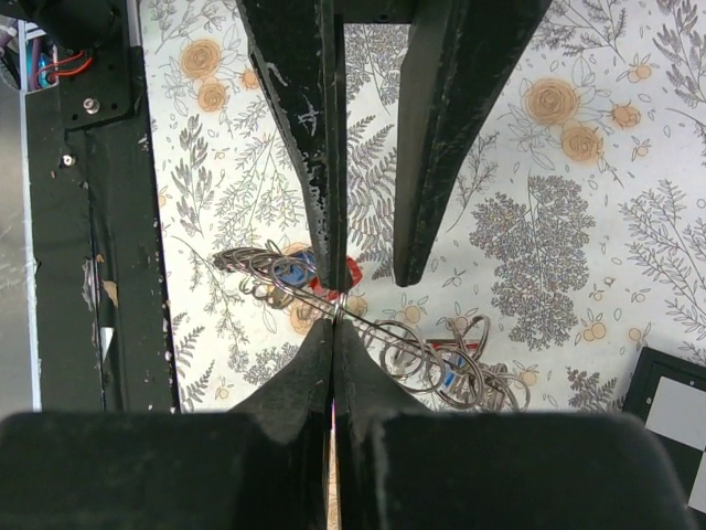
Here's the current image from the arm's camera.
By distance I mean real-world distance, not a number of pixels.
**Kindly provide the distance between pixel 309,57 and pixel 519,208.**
Approx. 30.7 cm

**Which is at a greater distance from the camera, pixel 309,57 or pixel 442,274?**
Pixel 442,274

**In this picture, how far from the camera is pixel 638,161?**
Approx. 36.3 cm

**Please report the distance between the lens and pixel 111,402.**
Approx. 38.5 cm

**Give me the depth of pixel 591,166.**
Approx. 36.7 cm

